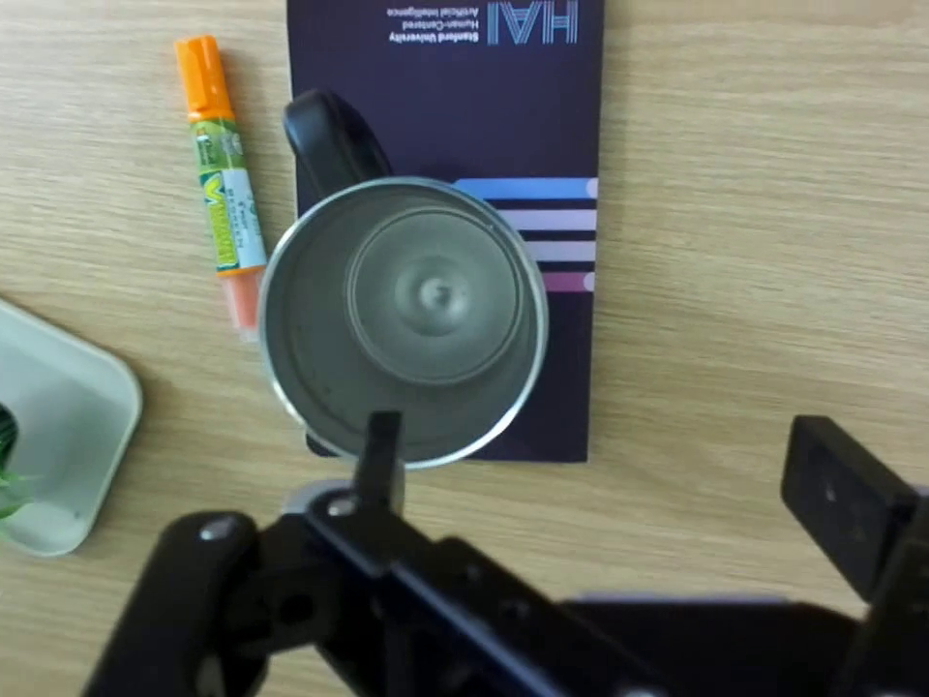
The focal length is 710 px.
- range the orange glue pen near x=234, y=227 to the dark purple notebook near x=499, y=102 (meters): 0.13
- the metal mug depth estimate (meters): 0.28
